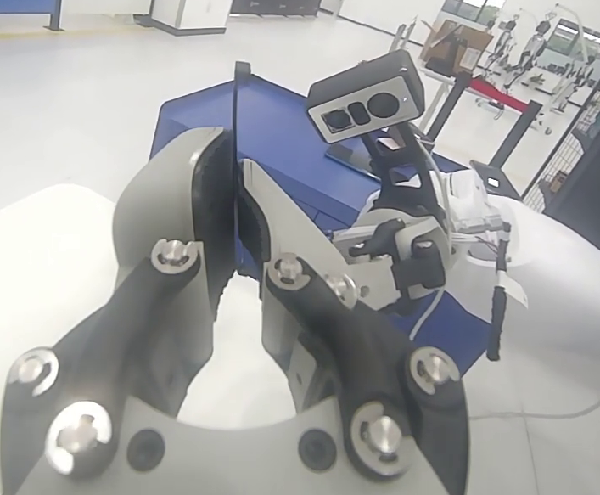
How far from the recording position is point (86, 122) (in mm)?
2039

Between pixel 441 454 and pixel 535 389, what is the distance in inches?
79.97

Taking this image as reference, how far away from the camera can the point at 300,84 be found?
3755 millimetres

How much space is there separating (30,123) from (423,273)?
7.426 ft

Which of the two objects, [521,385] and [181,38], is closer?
[521,385]

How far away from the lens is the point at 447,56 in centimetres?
261.6

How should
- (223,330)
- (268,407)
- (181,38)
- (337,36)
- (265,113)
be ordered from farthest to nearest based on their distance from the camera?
(337,36) → (181,38) → (265,113) → (223,330) → (268,407)

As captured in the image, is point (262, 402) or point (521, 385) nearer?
point (262, 402)

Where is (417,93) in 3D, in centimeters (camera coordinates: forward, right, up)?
(22.6, 6.6, 8.5)

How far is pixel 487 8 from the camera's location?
572.9 cm

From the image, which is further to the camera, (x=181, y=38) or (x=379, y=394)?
(x=181, y=38)

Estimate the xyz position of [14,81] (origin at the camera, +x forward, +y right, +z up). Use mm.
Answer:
(2116, -1739, 984)

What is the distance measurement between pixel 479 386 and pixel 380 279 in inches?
67.13

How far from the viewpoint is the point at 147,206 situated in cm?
10.2

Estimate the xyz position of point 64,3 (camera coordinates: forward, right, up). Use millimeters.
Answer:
(2966, -2040, 2088)

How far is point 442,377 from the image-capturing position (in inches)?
3.12

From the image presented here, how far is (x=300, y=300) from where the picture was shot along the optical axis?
0.09 m

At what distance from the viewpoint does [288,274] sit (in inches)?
3.68

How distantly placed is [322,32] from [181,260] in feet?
21.17

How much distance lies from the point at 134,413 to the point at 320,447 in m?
0.03

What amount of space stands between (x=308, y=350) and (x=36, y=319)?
459mm

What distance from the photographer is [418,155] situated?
0.28m

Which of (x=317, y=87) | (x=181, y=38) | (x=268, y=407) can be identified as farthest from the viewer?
(x=181, y=38)
